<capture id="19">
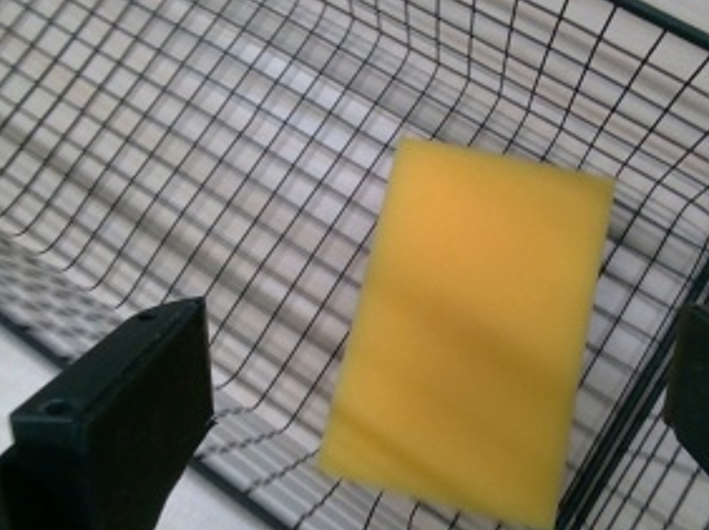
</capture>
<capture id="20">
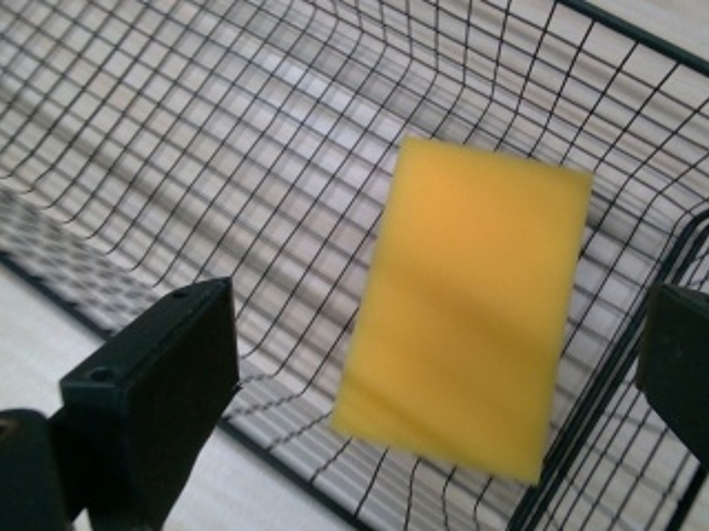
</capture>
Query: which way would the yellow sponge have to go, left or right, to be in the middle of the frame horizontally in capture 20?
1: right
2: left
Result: 2
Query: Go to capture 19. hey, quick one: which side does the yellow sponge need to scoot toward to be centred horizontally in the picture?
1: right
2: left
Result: 2
